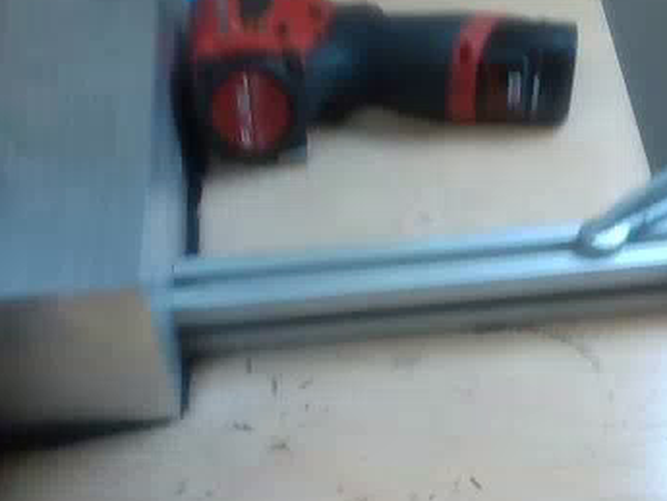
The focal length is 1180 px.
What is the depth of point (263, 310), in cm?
49.5
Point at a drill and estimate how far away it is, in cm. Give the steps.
Location: (368, 64)
Endpoints: (181, 56), (569, 99)
Span in pixels = √((569 − 181)² + (99 − 56)²) = 390 px
Physical span ≈ 18.7 cm
Depth = focal length × physical span ÷ span in pixels = 1180 × 18.7 ÷ 390 = 56.6 cm
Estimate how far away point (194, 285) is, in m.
0.50
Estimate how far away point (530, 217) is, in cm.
55.2
